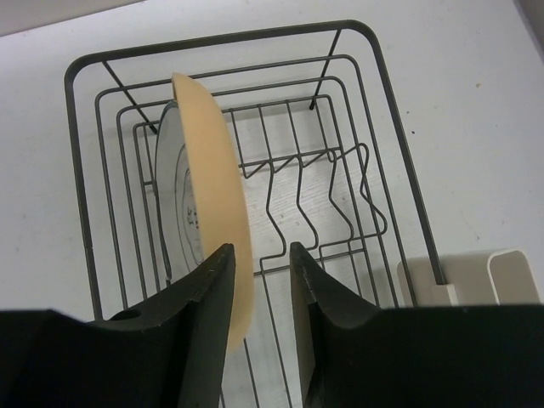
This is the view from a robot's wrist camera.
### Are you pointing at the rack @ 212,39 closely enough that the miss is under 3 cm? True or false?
false

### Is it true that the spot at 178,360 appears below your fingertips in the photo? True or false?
true

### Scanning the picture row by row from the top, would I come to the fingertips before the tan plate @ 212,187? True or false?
false

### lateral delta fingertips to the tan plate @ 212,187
left: 2.1 cm

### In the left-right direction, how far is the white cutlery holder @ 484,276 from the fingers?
right: 14.2 cm

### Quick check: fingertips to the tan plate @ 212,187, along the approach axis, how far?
approximately 2.0 cm

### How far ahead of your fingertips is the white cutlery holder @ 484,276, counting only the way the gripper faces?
approximately 2.2 cm

